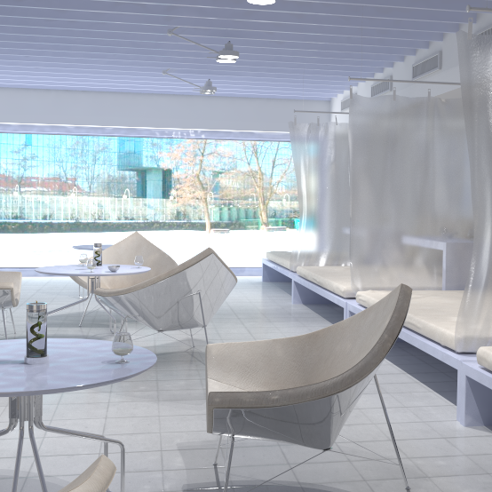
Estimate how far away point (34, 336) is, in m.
2.433
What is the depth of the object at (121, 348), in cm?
249.3
